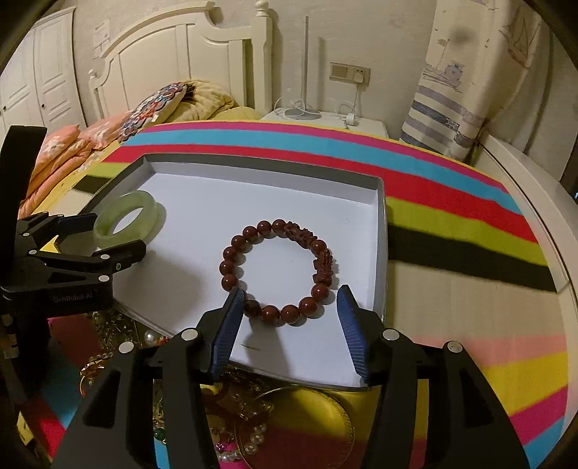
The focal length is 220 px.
Looking at the spot at pixel <272, 86> and the spot at pixel <186, 306>, the one further back is the spot at pixel <272, 86>.
Judging by eye, the spot at pixel <319, 257> is 15.0 centimetres from the camera.
Relative to the camera, the spot at pixel <334, 170> sits at a depth of 19.4 centimetres.
Seen from the camera, the spot at pixel <193, 333> lies at a depth of 7.3 centimetres.
